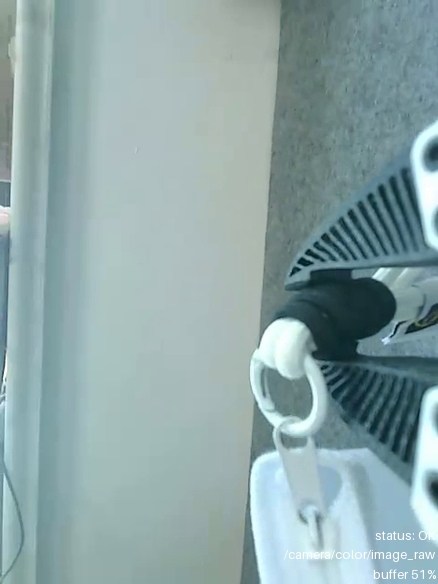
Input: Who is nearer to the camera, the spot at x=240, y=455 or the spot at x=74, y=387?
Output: the spot at x=74, y=387
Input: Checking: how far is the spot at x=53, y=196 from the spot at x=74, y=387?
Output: approximately 8.1 inches
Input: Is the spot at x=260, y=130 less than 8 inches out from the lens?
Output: no
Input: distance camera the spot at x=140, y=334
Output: approximately 18.7 inches
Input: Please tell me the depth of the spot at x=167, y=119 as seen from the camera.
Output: approximately 19.0 inches
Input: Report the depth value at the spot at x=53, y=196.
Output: approximately 17.2 inches
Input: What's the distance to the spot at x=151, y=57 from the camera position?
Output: approximately 18.7 inches
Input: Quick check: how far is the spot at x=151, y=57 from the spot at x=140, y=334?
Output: approximately 12.5 inches
